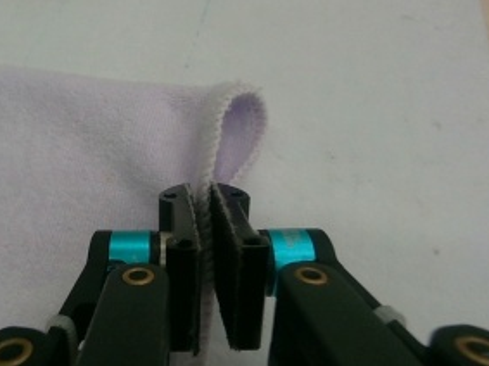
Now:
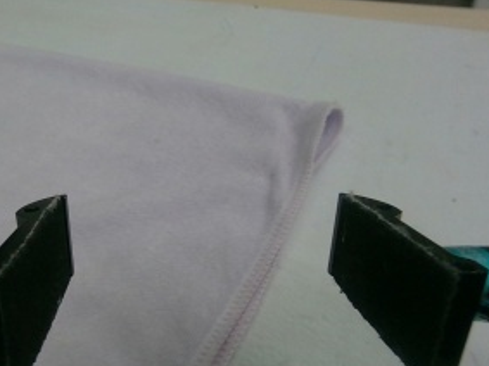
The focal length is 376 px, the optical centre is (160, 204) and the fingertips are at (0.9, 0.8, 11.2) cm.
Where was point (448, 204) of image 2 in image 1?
[429, 259]
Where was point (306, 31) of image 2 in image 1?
out of view
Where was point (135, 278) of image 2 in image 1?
out of view
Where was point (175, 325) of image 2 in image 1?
out of view
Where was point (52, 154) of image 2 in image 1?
out of view
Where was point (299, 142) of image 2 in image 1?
[196, 160]
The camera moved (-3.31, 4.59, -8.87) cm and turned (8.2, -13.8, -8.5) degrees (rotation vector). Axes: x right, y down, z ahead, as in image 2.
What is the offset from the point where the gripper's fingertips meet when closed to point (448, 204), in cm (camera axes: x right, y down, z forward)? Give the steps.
Match in image 1: (429, 259)
Lens distortion: small
With the camera's turn undone = (429, 259) rotated by (-8.2, 13.8, 8.5) degrees = (597, 397)
Shift in y = 397 − 204 = 193 px
Pixels from centre = 397 − 204 = 193 px
Depth = (focal length × move down − pixels from centre × move ahead) / shift = (376 × 4.59 − 193 × (-8.87)) / 193 = (1725.84 − (-1711.91)) / 193 = 3437.75 / 193 = 17.8 cm
Right of the camera ≈ 13.8 cm
Down from the camera ≈ 0.0 cm
From the fingertips = (right, down, depth) − fingertips = (13.8, 0.0, 17.8) − (0.9, 0.8, 11.2) = (12.9, -0.8, 6.6) cm
If I closed now, would that point be between the fingertips? no
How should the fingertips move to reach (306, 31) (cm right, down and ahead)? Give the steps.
Match in image 1: out of view, so can't triangulate
Depth by eye ≈ 29.2 cm
Right of the camera ≈ 11.4 cm
Down from the camera ≈ -13.6 cm
From the fingertips = (right, down, depth) − fingertips = (11.4, -13.6, 29.2) − (0.9, 0.8, 11.2) = (10.5, -14.4, 18.0) cm
If I closed now, would that point be between the fingertips? no
